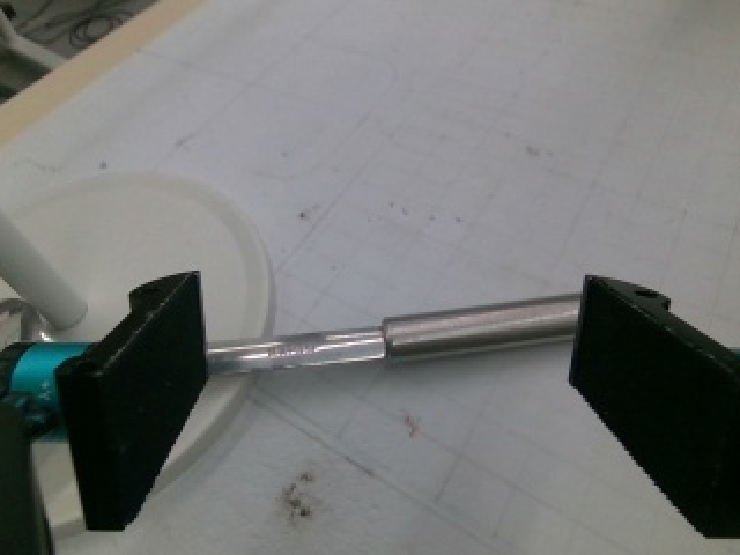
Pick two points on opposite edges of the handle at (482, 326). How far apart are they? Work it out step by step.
Actual size ~ 1.9 cm
Endpoints: (479, 305), (485, 347)
Apparent size = sqrt((485 - 479)**2 + (347 - 305)**2) = 42 px
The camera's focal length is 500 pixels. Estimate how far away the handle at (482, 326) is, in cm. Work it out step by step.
Depth = focal length * actual size / apparent size = 500 * 1.9 / 42 = 22.6 cm
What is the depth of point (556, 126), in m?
0.32
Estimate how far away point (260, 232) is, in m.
0.29
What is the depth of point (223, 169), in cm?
33.1
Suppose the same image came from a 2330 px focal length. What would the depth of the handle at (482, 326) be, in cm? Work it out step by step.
Depth = focal length * actual size / apparent size = 2330 * 1.9 / 42 = 105.4 cm
